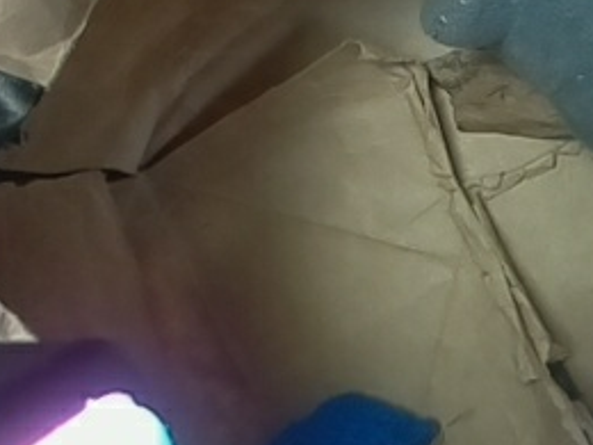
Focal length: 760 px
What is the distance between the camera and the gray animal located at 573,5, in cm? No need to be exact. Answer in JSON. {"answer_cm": 16}
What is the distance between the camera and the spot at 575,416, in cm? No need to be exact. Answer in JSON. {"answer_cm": 19}
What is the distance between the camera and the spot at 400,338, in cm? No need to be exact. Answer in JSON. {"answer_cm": 22}
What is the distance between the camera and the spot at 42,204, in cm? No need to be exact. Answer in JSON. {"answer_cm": 18}
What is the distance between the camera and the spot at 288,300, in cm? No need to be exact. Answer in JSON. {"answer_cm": 23}
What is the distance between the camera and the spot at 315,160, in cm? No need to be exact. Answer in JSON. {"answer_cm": 22}
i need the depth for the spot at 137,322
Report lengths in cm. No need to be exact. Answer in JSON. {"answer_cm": 22}
